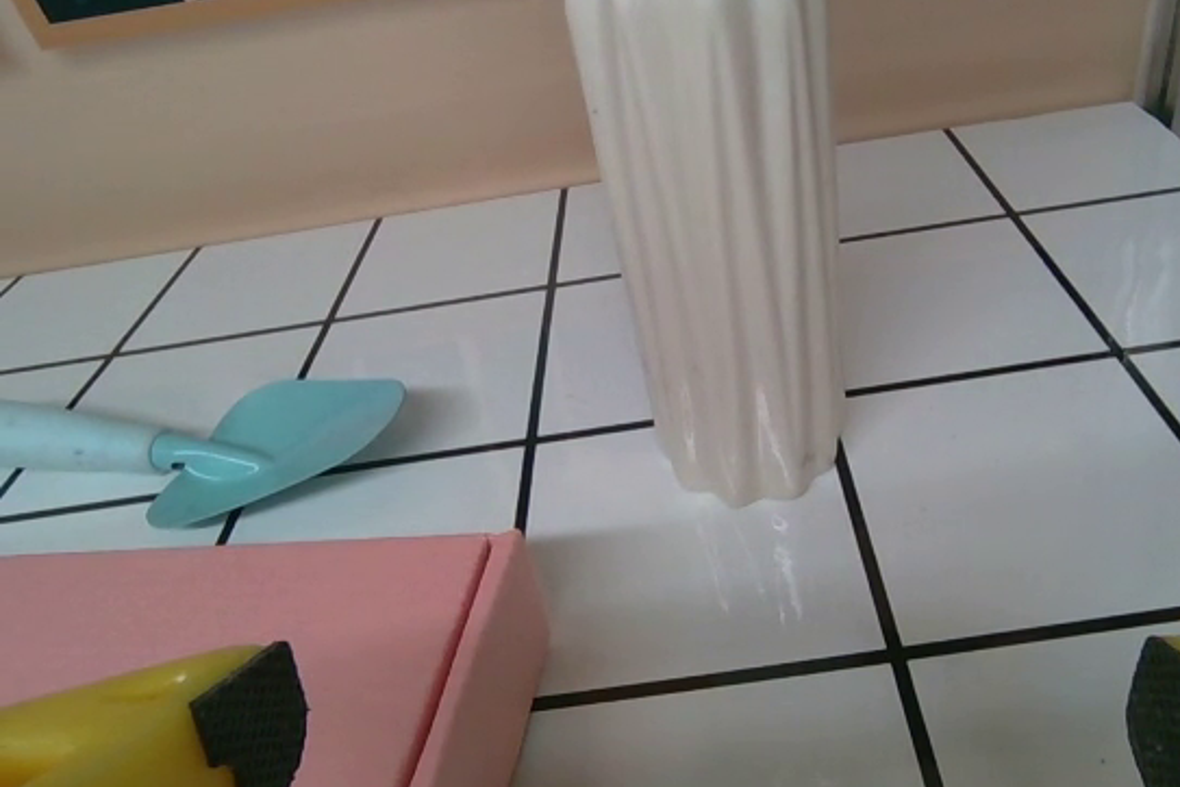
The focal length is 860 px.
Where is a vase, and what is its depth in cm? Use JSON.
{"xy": [707, 166], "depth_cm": 18.7}
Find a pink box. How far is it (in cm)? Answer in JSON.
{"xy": [348, 657], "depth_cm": 17.7}
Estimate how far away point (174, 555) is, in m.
0.210
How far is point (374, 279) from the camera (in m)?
0.400
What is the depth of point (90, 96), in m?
0.443
